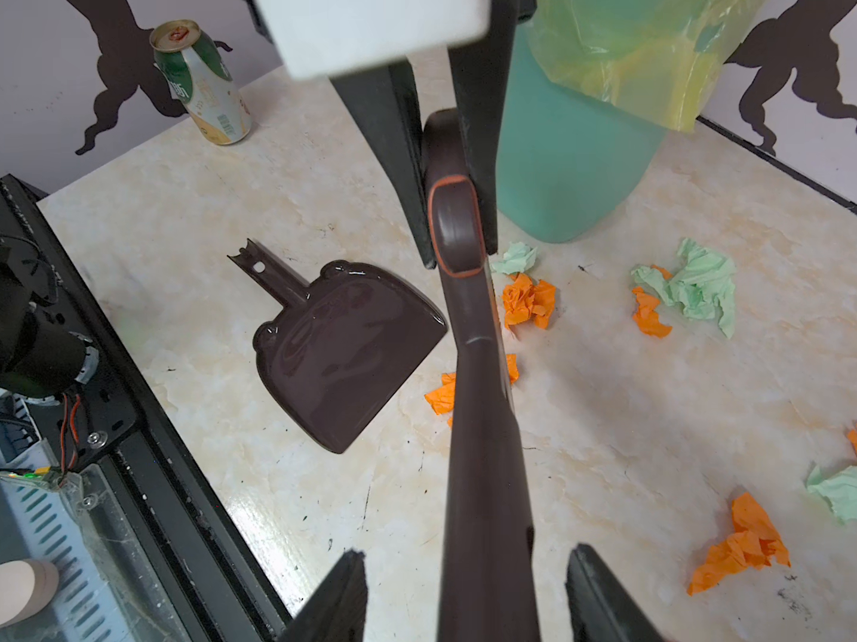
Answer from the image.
Would a gripper nudging the green bin located at x=566, y=167 straight to the image's closest side edge push it left or right? Return JSON.
Answer:
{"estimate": "right"}
In an image editor, if I drag the dark brown dustpan horizontally until it overlaps the gripper, which direction, right or left, do I drag? Return JSON.
Answer:
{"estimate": "right"}
